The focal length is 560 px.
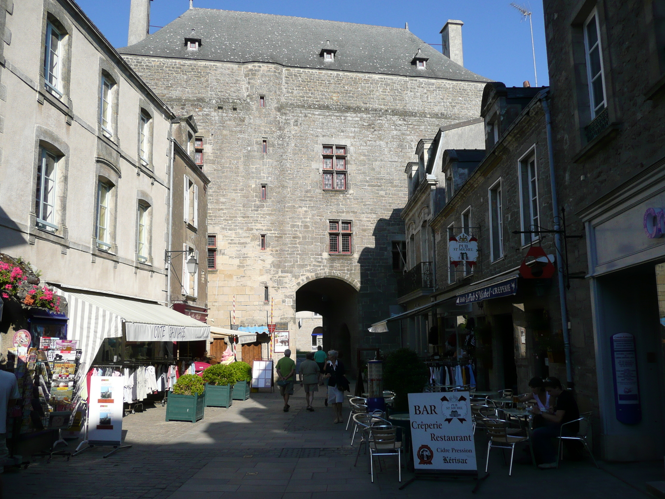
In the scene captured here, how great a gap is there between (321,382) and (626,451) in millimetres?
15554

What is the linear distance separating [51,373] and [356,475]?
171 inches

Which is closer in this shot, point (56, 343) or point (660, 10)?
point (660, 10)

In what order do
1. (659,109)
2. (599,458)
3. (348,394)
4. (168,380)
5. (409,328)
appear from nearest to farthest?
(659,109) → (599,458) → (168,380) → (348,394) → (409,328)

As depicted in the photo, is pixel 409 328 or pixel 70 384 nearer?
pixel 70 384

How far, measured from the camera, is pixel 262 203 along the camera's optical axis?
940 inches

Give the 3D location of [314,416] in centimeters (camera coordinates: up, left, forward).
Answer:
(-354, 37, 1191)

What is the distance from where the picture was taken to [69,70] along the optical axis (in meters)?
10.4

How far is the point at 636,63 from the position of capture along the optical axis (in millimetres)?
5978

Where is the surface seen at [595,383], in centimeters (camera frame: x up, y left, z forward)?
(-166, -327, 701)

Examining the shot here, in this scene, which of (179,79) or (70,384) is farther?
(179,79)

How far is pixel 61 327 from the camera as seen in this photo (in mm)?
8959

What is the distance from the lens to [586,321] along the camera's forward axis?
7262mm

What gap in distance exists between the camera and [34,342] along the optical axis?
8.30 metres

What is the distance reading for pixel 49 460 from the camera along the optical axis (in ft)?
22.9

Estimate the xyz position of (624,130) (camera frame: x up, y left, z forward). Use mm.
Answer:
(1310, -3217, 6218)

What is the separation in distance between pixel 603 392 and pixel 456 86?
2151cm

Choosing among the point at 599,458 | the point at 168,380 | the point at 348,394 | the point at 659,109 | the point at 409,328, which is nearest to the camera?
the point at 659,109

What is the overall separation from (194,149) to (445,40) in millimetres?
16744

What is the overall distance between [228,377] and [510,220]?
7.32 m

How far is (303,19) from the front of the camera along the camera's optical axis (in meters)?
29.2

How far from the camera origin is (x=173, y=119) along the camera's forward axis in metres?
16.4

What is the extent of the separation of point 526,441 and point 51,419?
6.04 meters
